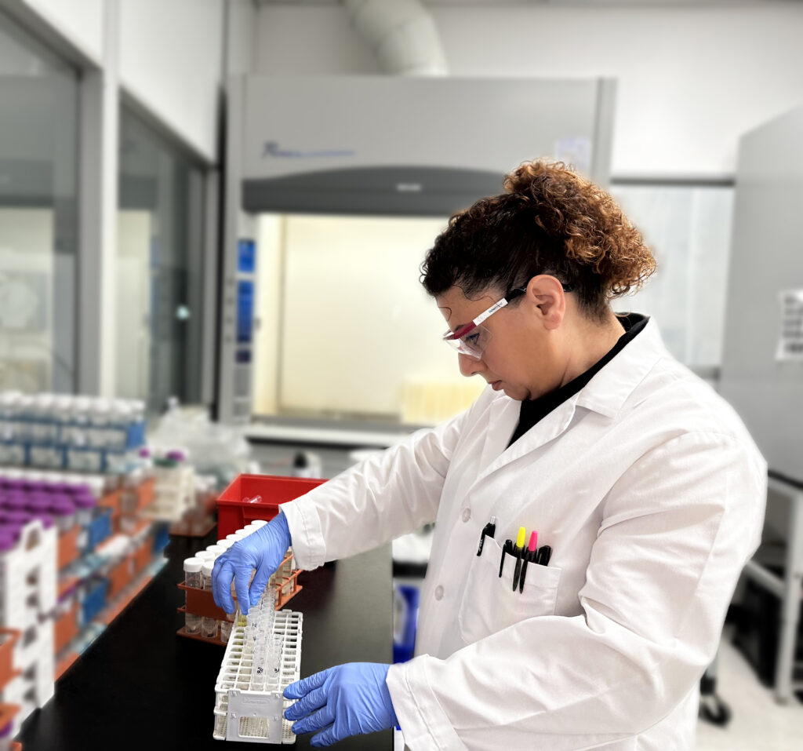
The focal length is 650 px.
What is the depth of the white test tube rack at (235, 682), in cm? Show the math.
Edges: (275, 611), (266, 743)
Physical span parallel to the image plane ≈ 14.8 cm
Span in pixels = √((275 − 266)² + (743 − 611)²) = 132 px
Distance from the camera = focal length × physical span ÷ span in pixels = 650 × 14.8 ÷ 132 = 72.9 cm
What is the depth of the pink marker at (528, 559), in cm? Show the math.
Edges: (535, 531), (522, 593)
Physical span parallel to the image plane ≈ 7.8 cm
Span in pixels = √((535 − 522)² + (593 − 531)²) = 63 px
Distance from the camera = focal length × physical span ÷ span in pixels = 650 × 7.8 ÷ 63 = 80.5 cm
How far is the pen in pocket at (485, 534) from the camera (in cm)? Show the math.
Edges: (494, 518), (478, 556)
Physical span parallel to the image plane ≈ 5.4 cm
Span in pixels = √((494 − 478)² + (556 − 518)²) = 41 px
Distance from the camera = focal length × physical span ÷ span in pixels = 650 × 5.4 ÷ 41 = 85.6 cm
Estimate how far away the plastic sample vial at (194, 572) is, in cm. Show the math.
Edges: (192, 556), (195, 588)
Physical span parallel to the image plane ≈ 4.5 cm
Span in pixels = √((195 − 192)² + (588 − 556)²) = 32 px
Distance from the camera = focal length × physical span ÷ span in pixels = 650 × 4.5 ÷ 32 = 91.4 cm
